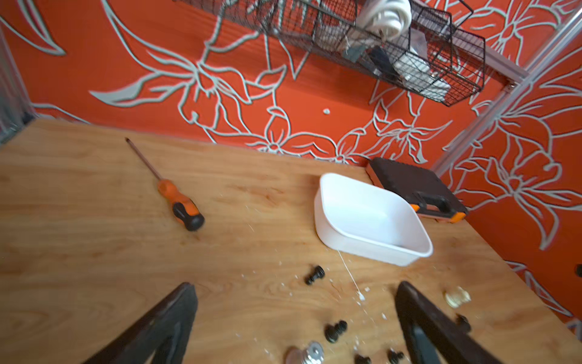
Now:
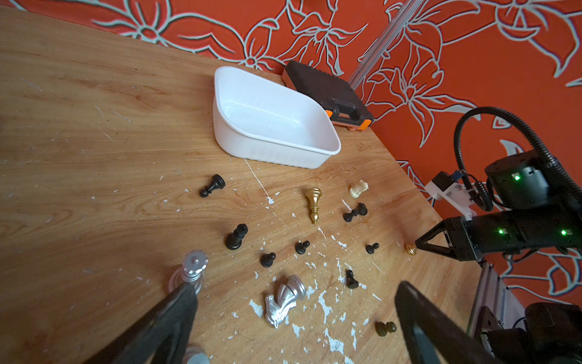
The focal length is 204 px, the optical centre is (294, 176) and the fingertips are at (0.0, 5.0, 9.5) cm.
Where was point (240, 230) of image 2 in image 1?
[341, 326]
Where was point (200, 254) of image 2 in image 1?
[318, 346]
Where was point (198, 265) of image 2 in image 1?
[318, 356]
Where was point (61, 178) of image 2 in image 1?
[228, 258]
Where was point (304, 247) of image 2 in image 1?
[398, 359]
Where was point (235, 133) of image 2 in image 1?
[335, 232]
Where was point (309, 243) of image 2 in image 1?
[403, 355]
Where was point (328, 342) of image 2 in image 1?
out of view
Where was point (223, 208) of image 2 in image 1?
[322, 298]
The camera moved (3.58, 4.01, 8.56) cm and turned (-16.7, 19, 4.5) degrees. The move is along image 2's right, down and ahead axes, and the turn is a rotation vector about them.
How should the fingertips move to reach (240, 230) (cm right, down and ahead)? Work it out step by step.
Same point in image 1: (341, 326)
Lens distortion: small
Corrected for the turn = (341, 326) rotated by (16.7, -19, -4.5) degrees = (278, 245)
Shift in x = 278 − 240 = 38 px
Pixels from centre = 278 − 294 = -16 px
Depth = (focal length × move right − pixels from centre × move ahead) / shift = (204 × 3.58 − (-16) × 8.56) / 38 = (730.32 − (-136.96)) / 38 = 867.28 / 38 = 22.8 cm
Right of the camera ≈ -6.0 cm
Down from the camera ≈ 5.6 cm
Offset = (right, down, depth) − fingertips = (-6.0, 5.6, 22.8) − (0.0, 5.0, 9.5) = (-6.0, 0.6, 13.3) cm
Is that point where the fingertips would close? no
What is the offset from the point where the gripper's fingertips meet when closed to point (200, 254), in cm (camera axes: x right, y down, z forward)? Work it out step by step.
Same point in image 1: (318, 346)
Lens distortion: small
Corrected for the turn = (318, 346) rotated by (16.7, -19, -4.5) degrees = (260, 264)
Shift in x = 260 − 200 = 60 px
Pixels from centre = 260 − 294 = -34 px
Depth = (focal length × move right − pixels from centre × move ahead) / shift = (204 × 3.58 − (-34) × 8.56) / 60 = (730.32 − (-291.04)) / 60 = 1021.36 / 60 = 17.0 cm
Right of the camera ≈ -7.9 cm
Down from the camera ≈ 6.1 cm
Offset = (right, down, depth) − fingertips = (-7.9, 6.1, 17.0) − (0.0, 5.0, 9.5) = (-7.9, 1.1, 7.5) cm
Is that point where the fingertips would close? no
